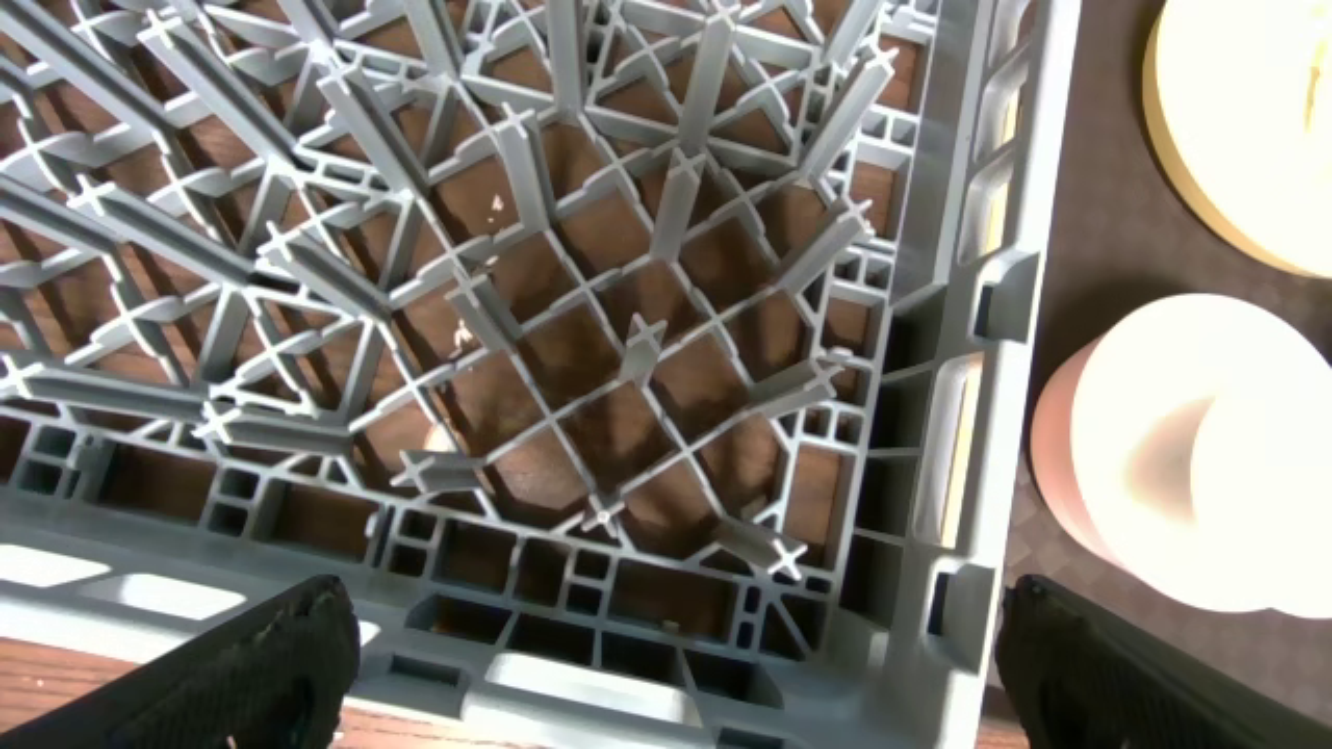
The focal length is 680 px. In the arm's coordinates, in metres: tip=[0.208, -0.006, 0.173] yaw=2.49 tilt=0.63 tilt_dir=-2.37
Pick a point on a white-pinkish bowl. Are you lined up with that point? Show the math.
White-pinkish bowl: pixel (1176, 450)
Spot straight below the gripper: (620, 533)
Offset right in the picture ~ 0.173 m
Offset up in the picture ~ 0.031 m
Picture right, in the arm's axes = (cos(yaw), sin(yaw)) = (cos(2.49), sin(2.49)) = (-0.795, 0.606)
Picture up, in the arm's axes = (-sin(yaw), cos(yaw)) = (-0.606, -0.795)
Move = offset right * picture right + offset up * picture up = 0.173 * (-0.795, 0.606) + 0.031 * (-0.606, -0.795) = (-0.156, 0.080) m
Goal = tip + move = (0.208, -0.006) + (-0.156, 0.080) = (0.052, 0.074) m
Length of the move = sqrt((-0.156)**2 + 0.080**2) = 0.175 m
Lined up (within 0.02 m)? 0.175 >= 0.02, so no
